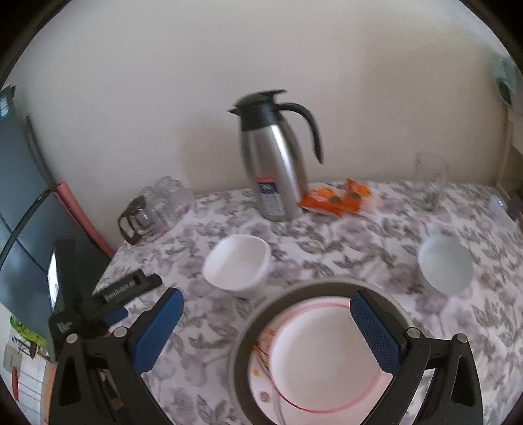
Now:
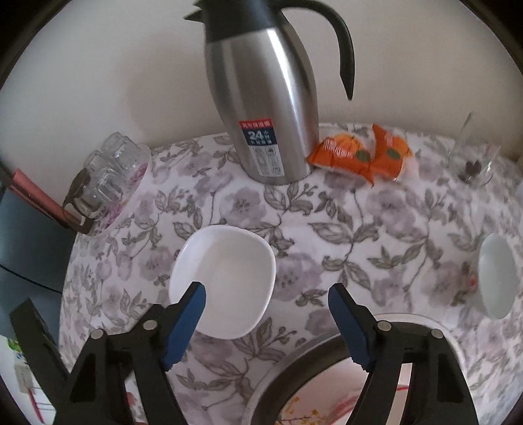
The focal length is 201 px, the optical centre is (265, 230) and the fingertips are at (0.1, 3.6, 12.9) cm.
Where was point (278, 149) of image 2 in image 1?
[279, 197]
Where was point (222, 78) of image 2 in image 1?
[249, 153]
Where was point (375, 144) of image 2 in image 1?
[347, 192]
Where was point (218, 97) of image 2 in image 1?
[246, 165]
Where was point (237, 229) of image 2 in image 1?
[250, 236]
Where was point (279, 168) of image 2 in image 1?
[280, 209]
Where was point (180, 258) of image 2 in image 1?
[210, 259]
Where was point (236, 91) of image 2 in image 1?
[257, 161]
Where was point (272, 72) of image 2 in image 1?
[275, 150]
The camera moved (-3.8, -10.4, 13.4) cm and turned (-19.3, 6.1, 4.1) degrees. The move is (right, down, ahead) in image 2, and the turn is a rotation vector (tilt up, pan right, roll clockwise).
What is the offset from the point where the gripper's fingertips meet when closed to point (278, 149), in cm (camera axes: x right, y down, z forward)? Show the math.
Match in image 1: (279, 197)
Lens distortion: too large to triangulate
Depth by eye ≈ 22.7 cm
Right of the camera ≈ 1.5 cm
Down from the camera ≈ -9.7 cm
From the fingertips = (right, down, depth) - fingertips = (1.5, -9.7, 22.7) - (0.1, 3.6, 12.9) = (1.4, -13.3, 9.8) cm
Between the fingers? no
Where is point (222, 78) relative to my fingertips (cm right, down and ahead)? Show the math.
Match in image 1: (249, 153)
Lens distortion: too large to triangulate
Depth by eye ≈ 15.9 cm
Right of the camera ≈ -4.3 cm
Down from the camera ≈ -15.5 cm
From the fingertips = (right, down, depth) - fingertips = (-4.3, -15.5, 15.9) - (0.1, 3.6, 12.9) = (-4.4, -19.1, 3.0) cm
Between the fingers? no
